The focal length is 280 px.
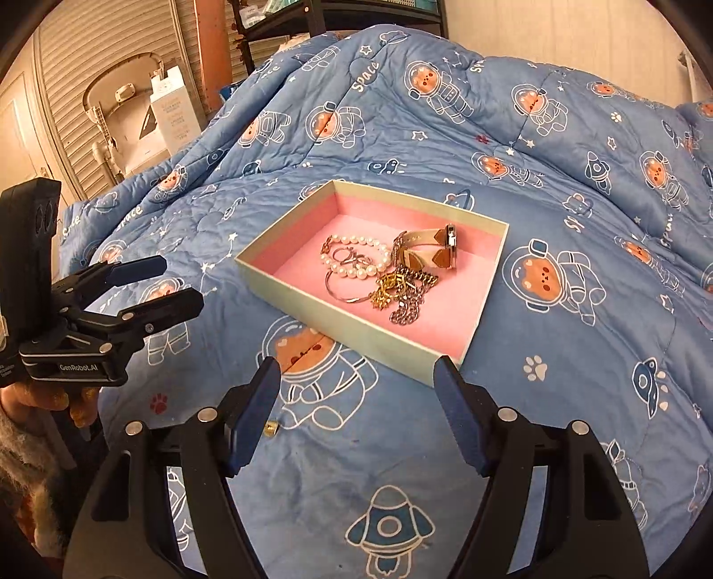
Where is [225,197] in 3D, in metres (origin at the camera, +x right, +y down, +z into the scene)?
(-0.218, -0.151, 0.407)

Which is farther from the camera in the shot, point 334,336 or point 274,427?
point 334,336

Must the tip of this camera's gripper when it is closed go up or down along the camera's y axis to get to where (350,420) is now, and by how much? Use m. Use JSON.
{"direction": "down", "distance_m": 0.051}

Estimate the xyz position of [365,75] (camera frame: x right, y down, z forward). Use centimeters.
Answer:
(1.7, -36.7, 37.1)

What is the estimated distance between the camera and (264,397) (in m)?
0.09

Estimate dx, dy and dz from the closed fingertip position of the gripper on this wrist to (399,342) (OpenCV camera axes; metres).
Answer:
(0.024, -0.004, 0.026)

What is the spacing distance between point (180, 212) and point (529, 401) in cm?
54.4

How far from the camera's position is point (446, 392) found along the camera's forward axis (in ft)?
0.32

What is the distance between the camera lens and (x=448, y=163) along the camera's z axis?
0.37 metres

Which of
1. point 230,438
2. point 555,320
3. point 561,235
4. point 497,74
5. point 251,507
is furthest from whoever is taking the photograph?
point 497,74

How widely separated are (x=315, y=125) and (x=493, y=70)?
13.51 inches

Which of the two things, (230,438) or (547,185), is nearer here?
(230,438)

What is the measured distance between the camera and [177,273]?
294mm

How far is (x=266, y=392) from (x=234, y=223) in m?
0.31

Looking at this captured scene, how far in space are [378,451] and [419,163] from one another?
390mm

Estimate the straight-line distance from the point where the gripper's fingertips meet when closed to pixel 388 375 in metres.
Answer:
0.07

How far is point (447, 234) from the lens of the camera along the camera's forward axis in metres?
0.23

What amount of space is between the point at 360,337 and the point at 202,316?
0.536 ft

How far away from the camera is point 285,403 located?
17.9 centimetres

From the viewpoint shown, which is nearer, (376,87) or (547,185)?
(547,185)

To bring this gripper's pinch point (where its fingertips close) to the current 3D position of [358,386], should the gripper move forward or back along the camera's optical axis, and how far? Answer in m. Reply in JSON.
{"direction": "forward", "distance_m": 0.054}

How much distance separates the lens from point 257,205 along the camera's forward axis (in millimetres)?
365

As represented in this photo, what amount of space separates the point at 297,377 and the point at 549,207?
32.3 centimetres

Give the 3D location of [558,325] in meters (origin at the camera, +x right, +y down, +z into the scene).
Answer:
(0.168, 0.031, 0.181)

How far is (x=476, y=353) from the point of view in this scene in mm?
183

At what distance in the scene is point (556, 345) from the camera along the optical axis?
0.17 meters

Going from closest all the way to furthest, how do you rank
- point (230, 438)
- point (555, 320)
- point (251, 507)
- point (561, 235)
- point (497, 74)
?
point (230, 438), point (251, 507), point (555, 320), point (561, 235), point (497, 74)
